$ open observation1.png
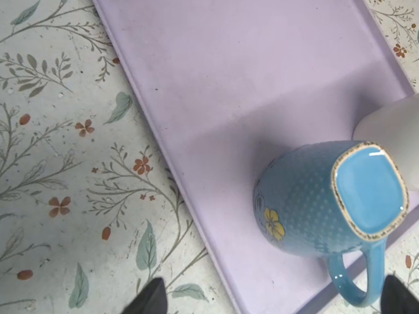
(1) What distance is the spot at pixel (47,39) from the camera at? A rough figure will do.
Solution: 26 cm
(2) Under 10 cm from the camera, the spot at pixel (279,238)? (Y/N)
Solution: N
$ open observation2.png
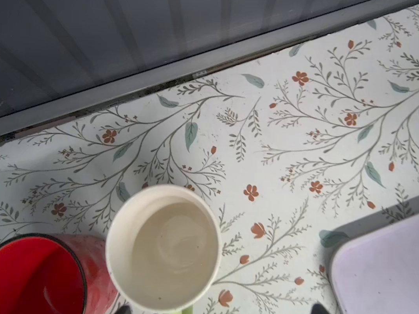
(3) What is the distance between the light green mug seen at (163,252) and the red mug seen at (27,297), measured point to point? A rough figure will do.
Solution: 13 cm
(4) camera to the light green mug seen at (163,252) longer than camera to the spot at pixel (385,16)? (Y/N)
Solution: N
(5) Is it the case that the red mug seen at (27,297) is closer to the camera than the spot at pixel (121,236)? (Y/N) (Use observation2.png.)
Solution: N
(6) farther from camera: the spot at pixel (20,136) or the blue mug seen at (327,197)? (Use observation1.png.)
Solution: the spot at pixel (20,136)
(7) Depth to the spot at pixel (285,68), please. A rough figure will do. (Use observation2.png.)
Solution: 33 cm
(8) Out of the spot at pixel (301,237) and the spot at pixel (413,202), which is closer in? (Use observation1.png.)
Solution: the spot at pixel (301,237)
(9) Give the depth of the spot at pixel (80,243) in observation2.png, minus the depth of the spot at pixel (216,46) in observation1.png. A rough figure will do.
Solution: -5 cm
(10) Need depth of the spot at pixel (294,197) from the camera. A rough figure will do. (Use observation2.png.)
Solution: 29 cm
